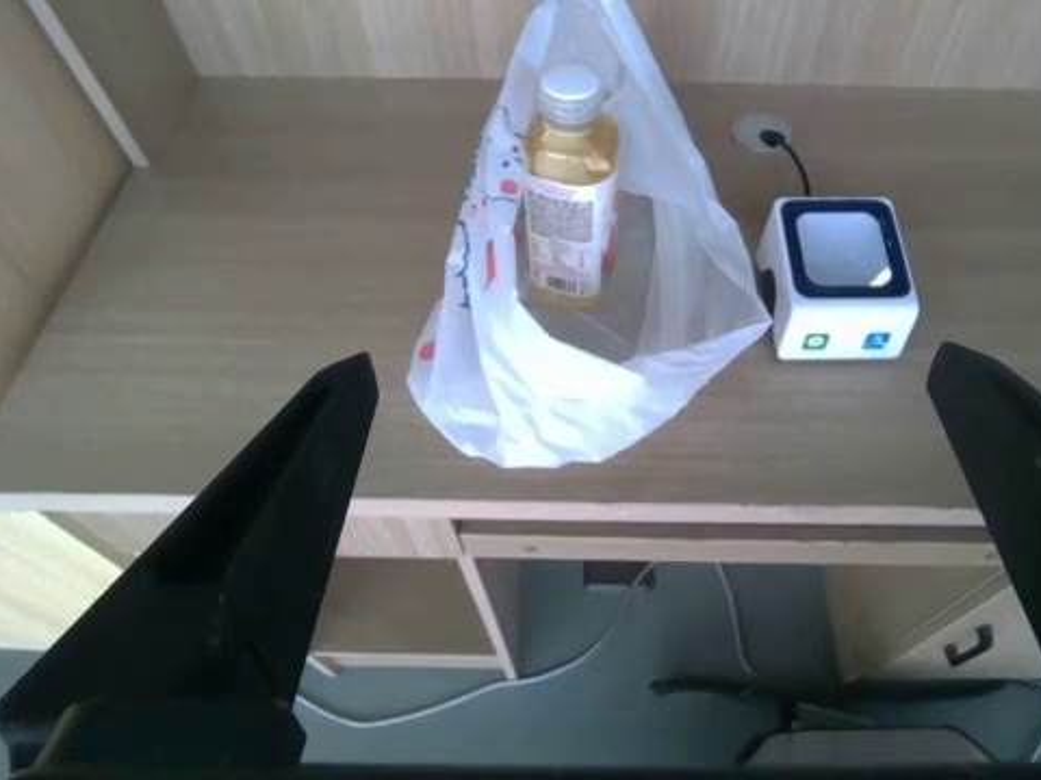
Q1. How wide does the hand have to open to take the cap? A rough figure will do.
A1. 0.04 m.

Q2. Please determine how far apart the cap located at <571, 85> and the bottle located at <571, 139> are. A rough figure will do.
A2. 0.03 m.

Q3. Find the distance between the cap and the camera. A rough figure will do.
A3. 0.44 m.

